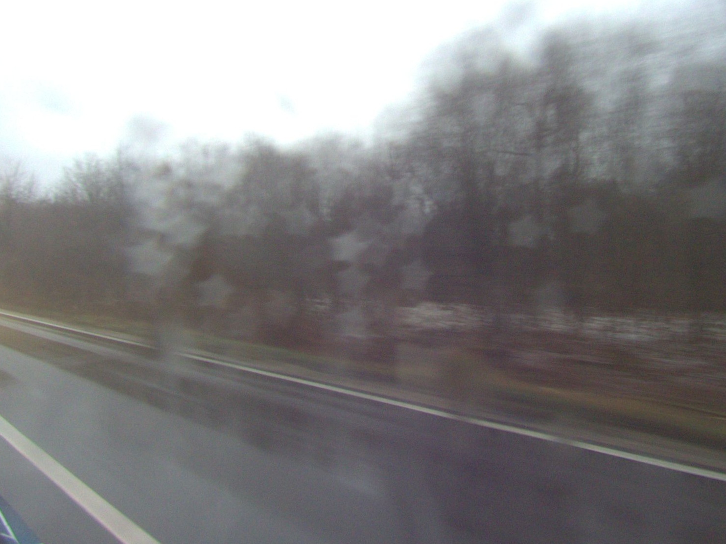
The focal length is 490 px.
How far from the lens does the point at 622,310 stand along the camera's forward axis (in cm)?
1583

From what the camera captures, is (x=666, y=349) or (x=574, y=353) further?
(x=666, y=349)

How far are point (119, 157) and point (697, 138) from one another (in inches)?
1618

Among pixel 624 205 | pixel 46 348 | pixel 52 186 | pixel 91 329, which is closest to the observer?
pixel 46 348

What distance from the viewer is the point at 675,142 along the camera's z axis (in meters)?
12.3

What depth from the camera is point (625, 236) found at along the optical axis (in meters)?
14.9

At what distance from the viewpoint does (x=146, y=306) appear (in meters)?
23.5

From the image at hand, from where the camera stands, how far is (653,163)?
11447mm

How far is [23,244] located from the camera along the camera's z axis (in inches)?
1853

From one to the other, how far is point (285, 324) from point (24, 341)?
9539 mm

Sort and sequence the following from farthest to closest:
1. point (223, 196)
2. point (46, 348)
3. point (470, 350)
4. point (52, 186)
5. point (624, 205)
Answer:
point (52, 186), point (223, 196), point (470, 350), point (624, 205), point (46, 348)

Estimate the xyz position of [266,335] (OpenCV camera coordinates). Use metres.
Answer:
(-3.47, 2.24, 17.87)

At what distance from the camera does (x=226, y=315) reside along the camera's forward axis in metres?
20.9

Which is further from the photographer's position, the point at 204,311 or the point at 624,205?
the point at 204,311

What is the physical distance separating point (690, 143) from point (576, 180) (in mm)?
5087

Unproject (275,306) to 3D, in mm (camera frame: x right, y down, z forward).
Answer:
(-3384, 1301, 19151)

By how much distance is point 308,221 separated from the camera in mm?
22670

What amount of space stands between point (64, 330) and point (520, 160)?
13133 mm

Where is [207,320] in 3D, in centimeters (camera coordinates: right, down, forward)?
(-628, 190, 2008)

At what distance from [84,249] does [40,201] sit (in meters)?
30.3

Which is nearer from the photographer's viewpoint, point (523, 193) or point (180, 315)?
point (523, 193)

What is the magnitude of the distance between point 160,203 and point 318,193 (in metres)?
9.72

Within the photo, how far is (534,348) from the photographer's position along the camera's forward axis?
19.6 metres
